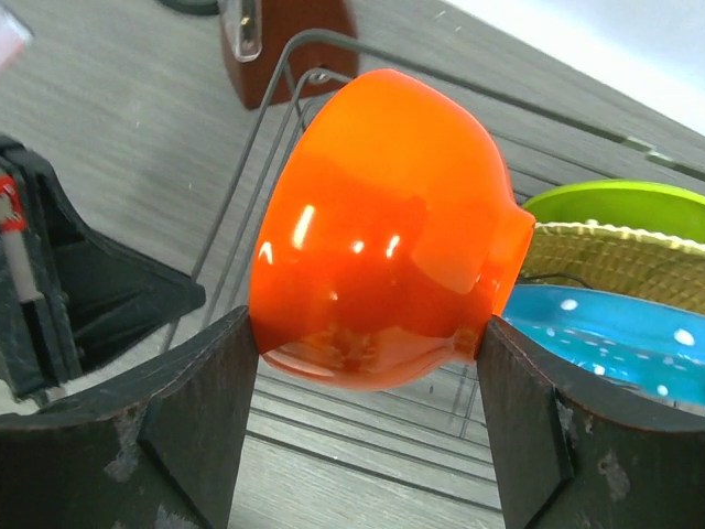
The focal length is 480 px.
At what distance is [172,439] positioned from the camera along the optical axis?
8.7 centimetres

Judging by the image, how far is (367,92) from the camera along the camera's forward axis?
5.12 inches

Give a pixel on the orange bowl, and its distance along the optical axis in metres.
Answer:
(392,220), 0.122 metres

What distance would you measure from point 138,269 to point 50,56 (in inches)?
11.43

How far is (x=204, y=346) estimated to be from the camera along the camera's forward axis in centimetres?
11.0

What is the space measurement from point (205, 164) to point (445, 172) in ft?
1.054

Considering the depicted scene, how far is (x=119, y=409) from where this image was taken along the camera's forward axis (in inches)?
2.89

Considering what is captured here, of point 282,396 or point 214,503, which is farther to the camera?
point 282,396

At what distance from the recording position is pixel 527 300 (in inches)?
9.38

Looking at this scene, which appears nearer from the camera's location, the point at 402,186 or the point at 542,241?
the point at 402,186

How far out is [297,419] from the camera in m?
0.382

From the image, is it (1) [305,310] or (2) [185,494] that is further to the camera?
(1) [305,310]

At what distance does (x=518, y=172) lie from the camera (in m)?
0.423

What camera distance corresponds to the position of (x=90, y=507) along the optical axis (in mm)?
65

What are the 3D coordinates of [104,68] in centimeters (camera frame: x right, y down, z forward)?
(-21.0, -16.6, 41.2)

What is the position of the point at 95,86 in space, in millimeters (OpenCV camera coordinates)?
(-216, -150, 409)

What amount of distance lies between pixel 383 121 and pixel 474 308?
57 millimetres

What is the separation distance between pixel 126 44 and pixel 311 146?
380mm
